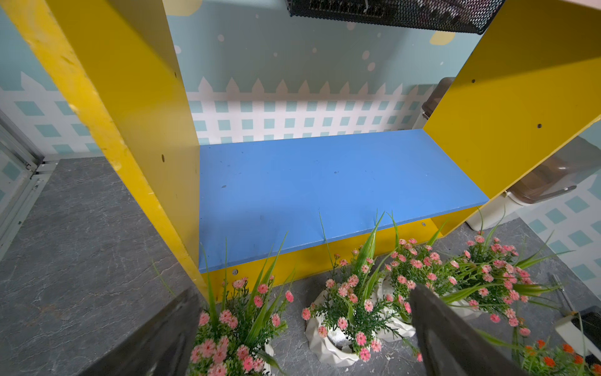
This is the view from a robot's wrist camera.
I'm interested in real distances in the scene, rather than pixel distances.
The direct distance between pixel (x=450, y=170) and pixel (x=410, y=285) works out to 0.277 metres.
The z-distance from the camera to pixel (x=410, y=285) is 0.249 metres.
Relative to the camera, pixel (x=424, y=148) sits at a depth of 0.453 metres.
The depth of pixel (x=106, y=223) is 0.389 metres.
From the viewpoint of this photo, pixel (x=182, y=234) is 0.188 metres away.
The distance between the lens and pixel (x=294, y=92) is 0.557 metres.
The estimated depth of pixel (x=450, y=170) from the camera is 0.420 metres.
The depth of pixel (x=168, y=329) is 0.074 metres.
